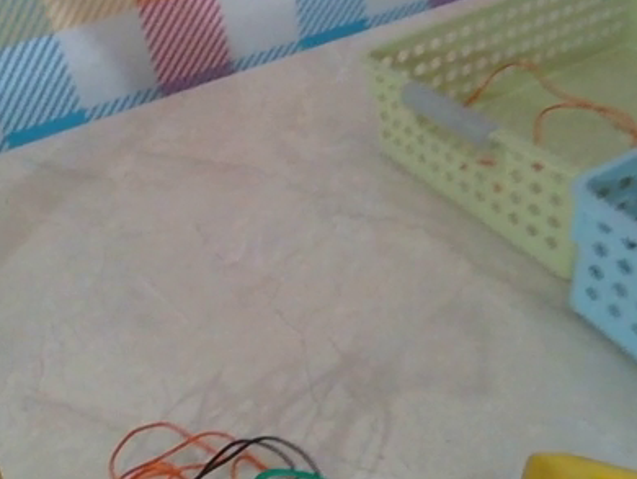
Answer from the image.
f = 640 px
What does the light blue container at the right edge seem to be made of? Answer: It seems to be made of plastic.
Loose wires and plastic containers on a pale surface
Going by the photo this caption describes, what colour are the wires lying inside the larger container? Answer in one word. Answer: Orange
How far is the spot at column 133, row 406 from where the picture was taken? Answer: 346 millimeters.
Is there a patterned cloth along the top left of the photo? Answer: Yes, a colourful patterned cloth is visible at the top left.
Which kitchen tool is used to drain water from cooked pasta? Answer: A colander
